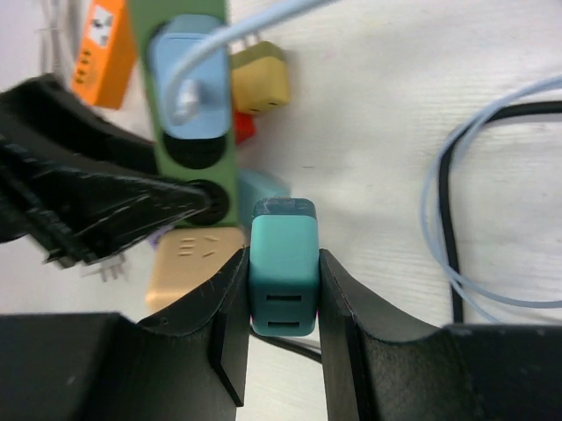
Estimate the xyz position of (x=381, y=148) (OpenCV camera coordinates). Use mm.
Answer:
(66, -48, 245)

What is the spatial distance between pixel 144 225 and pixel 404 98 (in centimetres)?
19.2

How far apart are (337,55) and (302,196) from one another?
0.357 feet

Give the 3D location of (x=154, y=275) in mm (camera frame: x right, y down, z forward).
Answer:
(-77, 35, 200)

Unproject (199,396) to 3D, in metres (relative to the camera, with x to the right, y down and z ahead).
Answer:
(-0.017, 0.035, 0.066)

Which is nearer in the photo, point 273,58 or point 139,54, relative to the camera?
point 139,54

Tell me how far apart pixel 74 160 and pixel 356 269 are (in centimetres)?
19.9

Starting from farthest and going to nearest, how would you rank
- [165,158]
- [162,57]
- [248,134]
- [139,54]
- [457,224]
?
[248,134] → [457,224] → [165,158] → [139,54] → [162,57]

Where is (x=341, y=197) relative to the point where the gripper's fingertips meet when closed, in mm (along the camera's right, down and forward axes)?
(42, -32, 115)

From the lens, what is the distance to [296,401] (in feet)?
1.00

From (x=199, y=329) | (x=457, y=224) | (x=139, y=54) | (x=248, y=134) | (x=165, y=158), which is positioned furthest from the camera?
(x=248, y=134)

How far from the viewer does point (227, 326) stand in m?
0.08

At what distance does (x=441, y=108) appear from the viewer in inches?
8.77

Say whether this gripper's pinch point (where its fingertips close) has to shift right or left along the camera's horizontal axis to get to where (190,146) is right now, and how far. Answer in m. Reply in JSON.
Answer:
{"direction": "left", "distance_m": 0.055}

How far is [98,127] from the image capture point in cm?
22.3

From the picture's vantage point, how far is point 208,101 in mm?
141

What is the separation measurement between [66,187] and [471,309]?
26.0cm

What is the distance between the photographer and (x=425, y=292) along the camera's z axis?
0.24 metres

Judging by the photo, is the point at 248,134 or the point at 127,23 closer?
the point at 248,134

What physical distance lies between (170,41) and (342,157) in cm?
15.1

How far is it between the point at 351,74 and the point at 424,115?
0.200ft

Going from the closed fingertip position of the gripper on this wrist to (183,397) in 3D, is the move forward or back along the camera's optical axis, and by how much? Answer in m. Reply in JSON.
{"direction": "back", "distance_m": 0.090}

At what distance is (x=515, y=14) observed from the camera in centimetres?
19.8

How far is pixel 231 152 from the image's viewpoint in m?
0.21

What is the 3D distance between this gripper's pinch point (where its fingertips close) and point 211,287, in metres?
0.05

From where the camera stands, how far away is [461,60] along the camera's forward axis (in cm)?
21.4

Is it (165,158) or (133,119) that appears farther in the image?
(133,119)
